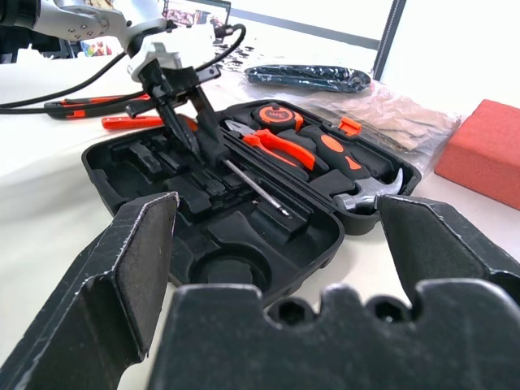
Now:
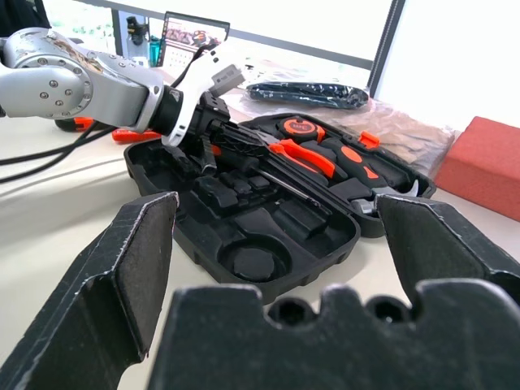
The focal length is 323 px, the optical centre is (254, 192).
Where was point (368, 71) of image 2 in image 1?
[375, 52]
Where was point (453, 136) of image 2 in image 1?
[459, 120]
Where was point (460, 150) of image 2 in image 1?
[464, 136]
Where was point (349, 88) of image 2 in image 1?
[350, 70]
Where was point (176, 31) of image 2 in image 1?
[177, 11]
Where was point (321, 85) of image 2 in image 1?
[321, 68]
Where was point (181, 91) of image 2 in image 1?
moved
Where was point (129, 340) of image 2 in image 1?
on the gripper
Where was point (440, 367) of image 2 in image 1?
on the gripper
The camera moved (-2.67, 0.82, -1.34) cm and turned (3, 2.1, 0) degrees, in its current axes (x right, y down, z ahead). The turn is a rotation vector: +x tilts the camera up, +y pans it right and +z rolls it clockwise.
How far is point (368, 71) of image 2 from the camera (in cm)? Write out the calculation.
Same point in image 1: (375, 52)
Lens distortion: small
Corrected for the turn = (375, 52) rotated by (-3, -2.1, 0) degrees = (359, 73)
Disparity in x = 359 - 368 = -9 px, too small to triangulate
Depth: about 89.3 cm
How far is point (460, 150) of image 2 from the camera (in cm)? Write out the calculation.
Same point in image 1: (464, 136)
Lens distortion: small
Corrected for the turn = (464, 136) rotated by (-3, -2.1, 0) degrees = (446, 154)
Disparity in x = 446 - 460 = -14 px
Pixels from centre = 446 - 254 = 192 px
Depth = (focal length * move right - pixels from centre * move ahead) / disparity = (323 * (-2.67) - 192 * (-1.34)) / (-14) = (-862.41 - (-257.28)) / (-14) = -605.13 / (-14) = 43.2 cm
